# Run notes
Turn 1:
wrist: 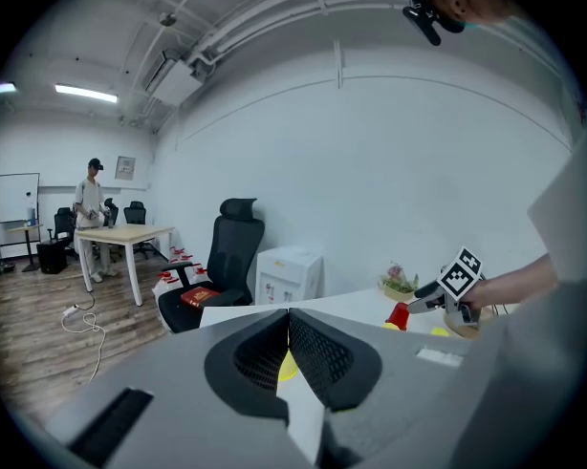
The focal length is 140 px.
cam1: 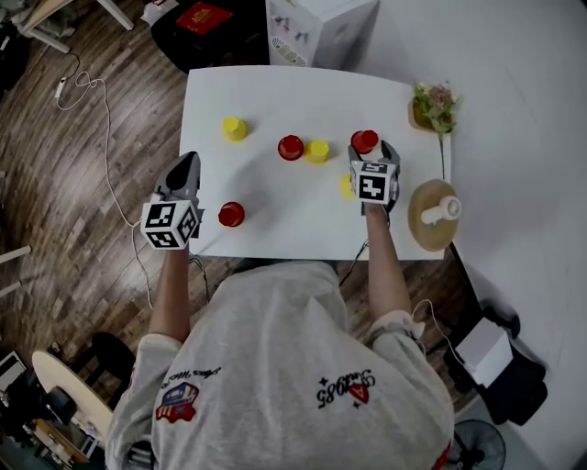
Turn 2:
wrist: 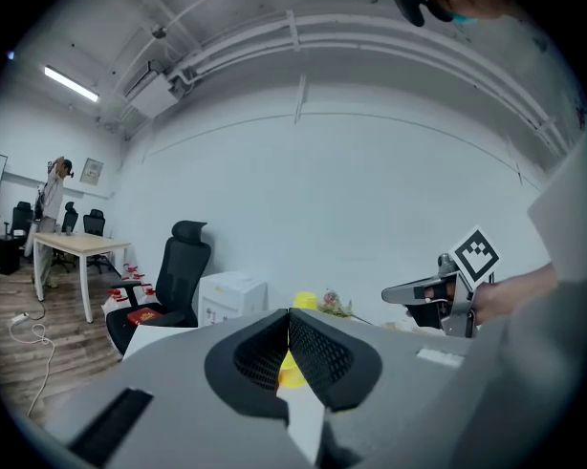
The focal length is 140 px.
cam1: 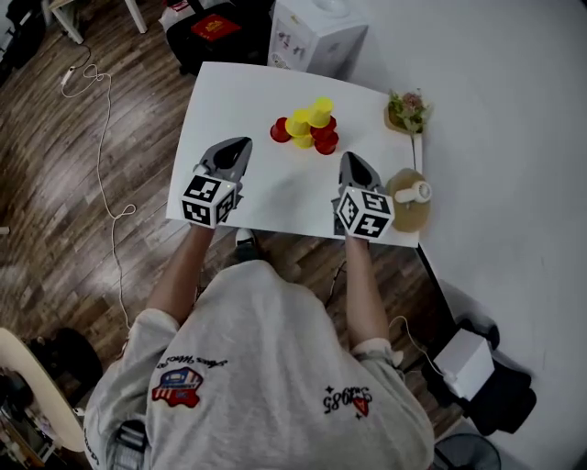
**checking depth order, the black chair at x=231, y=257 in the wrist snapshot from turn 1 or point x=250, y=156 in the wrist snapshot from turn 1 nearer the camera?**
the black chair at x=231, y=257 in the wrist snapshot from turn 1

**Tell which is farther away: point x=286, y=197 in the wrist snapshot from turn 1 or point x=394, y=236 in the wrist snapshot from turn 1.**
point x=286, y=197 in the wrist snapshot from turn 1

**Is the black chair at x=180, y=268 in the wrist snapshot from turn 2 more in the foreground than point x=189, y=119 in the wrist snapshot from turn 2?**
yes

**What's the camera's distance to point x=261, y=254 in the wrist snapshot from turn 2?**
95.3 cm

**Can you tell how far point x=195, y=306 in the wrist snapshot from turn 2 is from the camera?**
96.0 cm

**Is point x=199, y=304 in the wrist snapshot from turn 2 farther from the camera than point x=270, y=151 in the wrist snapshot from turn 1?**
no

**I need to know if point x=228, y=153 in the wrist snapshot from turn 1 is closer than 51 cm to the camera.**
no

